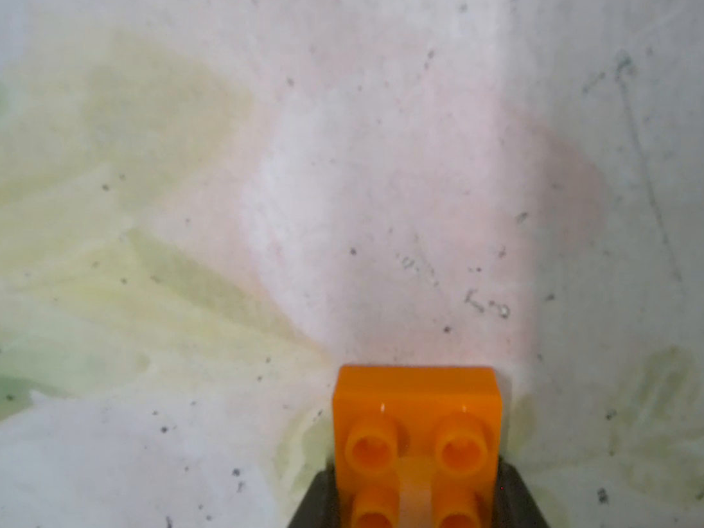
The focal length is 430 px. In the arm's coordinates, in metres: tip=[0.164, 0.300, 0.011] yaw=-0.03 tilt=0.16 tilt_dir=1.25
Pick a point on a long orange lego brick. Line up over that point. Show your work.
Long orange lego brick: pixel (417, 397)
Spot straight below the gripper: (410, 493)
Offset right in the image ≈ 0.000 m
Offset up in the image ≈ 0.027 m
Image right, in the arm's axes = (cos(yaw), sin(yaw)) = (cos(-0.03), sin(-0.03)) = (1.000, -0.030)
Image up, in the arm's axes = (-sin(yaw), cos(yaw)) = (0.030, 1.000)
Move = offset right * image right + offset up * image up = 0.000 * (1.000, -0.030) + 0.027 * (0.030, 1.000) = (0.001, 0.027) m
Target = tip + move = (0.164, 0.300) + (0.001, 0.027) = (0.165, 0.327) m
Distance to move = sqrt(0.001^2 + 0.027^2) = 0.027 m
Lined up before moving (within 0.02 m)? 0.027 >= 0.02, so no
